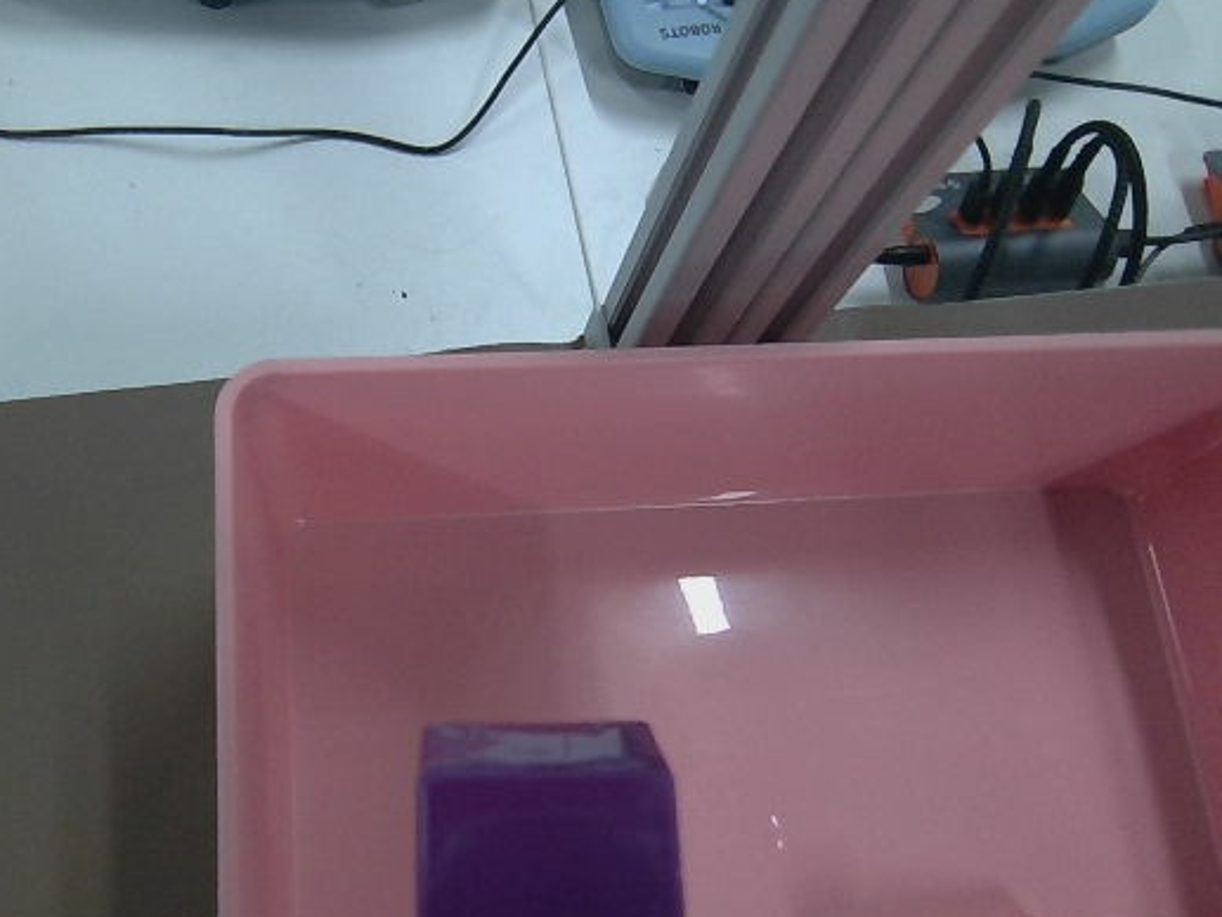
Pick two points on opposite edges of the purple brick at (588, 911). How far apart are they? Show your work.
Physical size ≈ 3.1 cm
Endpoints: (422, 913), (682, 910)
Size in the image = √((682 - 422)² + (913 - 910)²) = 260 px
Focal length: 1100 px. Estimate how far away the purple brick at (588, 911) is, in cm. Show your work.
Distance = focal length · physical size / size in the image = 1100 · 3.1 / 260 = 13.1 cm
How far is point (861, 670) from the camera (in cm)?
36.7
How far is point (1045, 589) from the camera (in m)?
0.383
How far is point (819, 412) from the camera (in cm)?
31.9
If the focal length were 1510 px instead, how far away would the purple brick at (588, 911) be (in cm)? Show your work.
Distance = focal length · physical size / size in the image = 1510 · 3.1 / 260 = 18.0 cm
